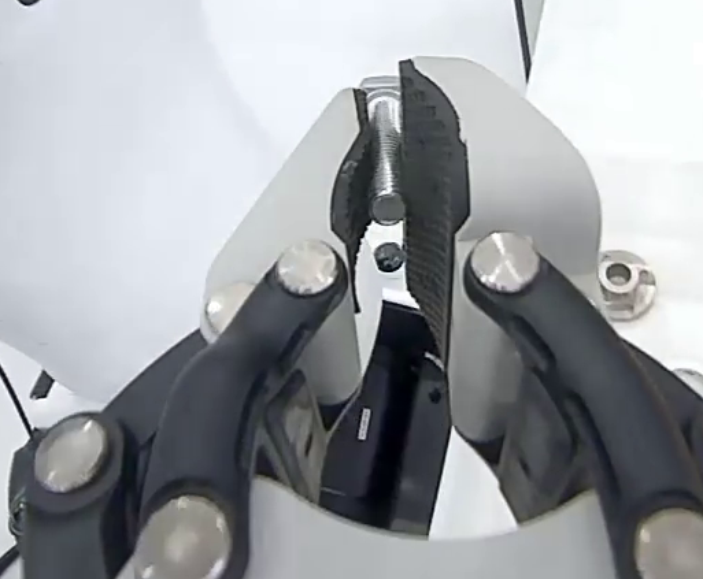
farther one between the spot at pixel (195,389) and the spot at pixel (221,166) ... The spot at pixel (221,166).
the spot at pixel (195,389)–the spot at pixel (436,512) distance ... 0.432 m.
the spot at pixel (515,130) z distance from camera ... 0.104 m.
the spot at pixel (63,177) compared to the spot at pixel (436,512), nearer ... The spot at pixel (63,177).
